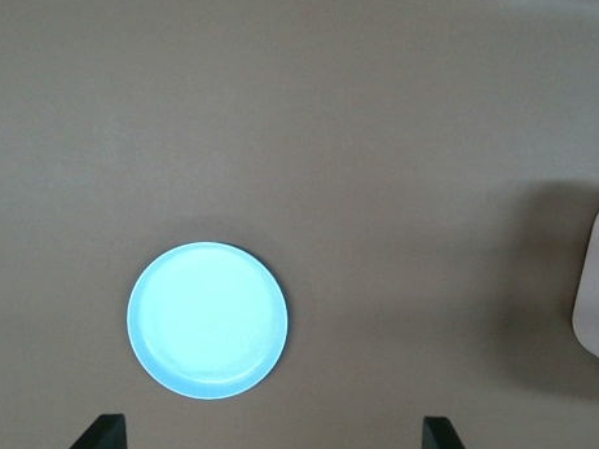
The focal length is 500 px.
Give an estimate of the distance between the surface at (383, 40) and the light-blue plate at (208, 320). (Unit: centimeters) Return JSON.
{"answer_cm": 38.1}
depth from camera for the surface at (31, 88)
(Unit: centimeters) Return JSON.
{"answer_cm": 58.6}
what is distance of the surface at (383, 40) to the camera
(Unit: centimeters) Return JSON.
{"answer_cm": 58.1}
What's the distance from my viewpoint to the surface at (238, 136)? (Unit: centimeters) Return JSON.
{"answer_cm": 58.6}
What is the distance between the camera and the surface at (386, 227)? (Unit: centimeters) Return JSON.
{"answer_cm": 58.9}
Is the gap between the camera and the surface at (36, 100) smaller than 100 cm? Return JSON.
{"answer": true}
Estimate depth: the light-blue plate at (208, 320). (Unit: centimeters) Return JSON.
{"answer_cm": 59.1}
